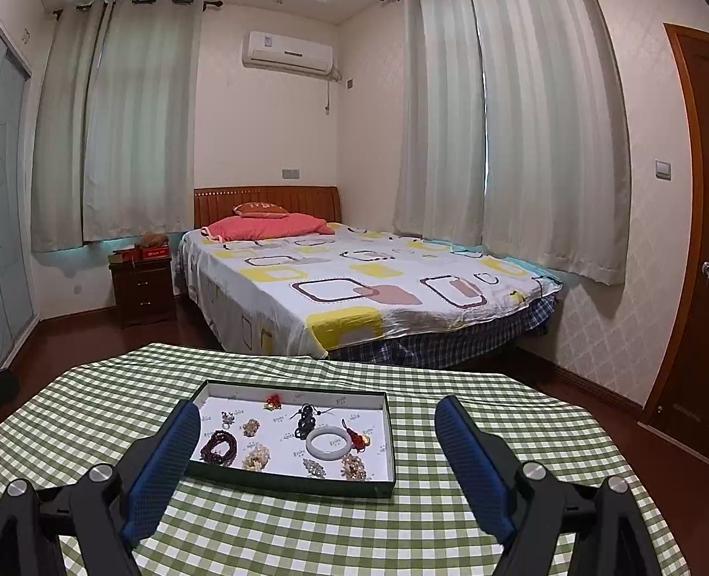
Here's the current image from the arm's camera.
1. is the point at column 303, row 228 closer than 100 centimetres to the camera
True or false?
False.
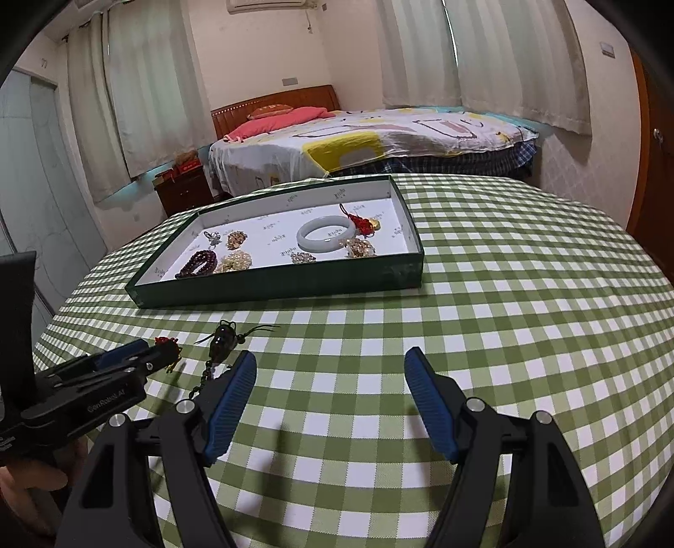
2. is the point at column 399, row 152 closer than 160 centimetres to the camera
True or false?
True.
